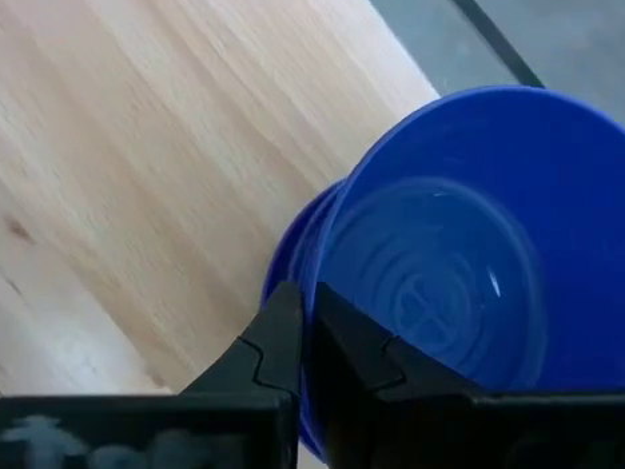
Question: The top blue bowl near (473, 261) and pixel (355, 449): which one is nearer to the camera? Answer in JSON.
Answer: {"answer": "pixel (355, 449)"}

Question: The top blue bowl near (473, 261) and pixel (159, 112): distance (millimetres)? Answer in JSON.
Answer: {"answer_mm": 144}

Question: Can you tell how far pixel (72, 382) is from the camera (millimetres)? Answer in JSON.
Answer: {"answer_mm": 290}

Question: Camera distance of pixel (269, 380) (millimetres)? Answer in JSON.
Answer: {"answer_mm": 61}

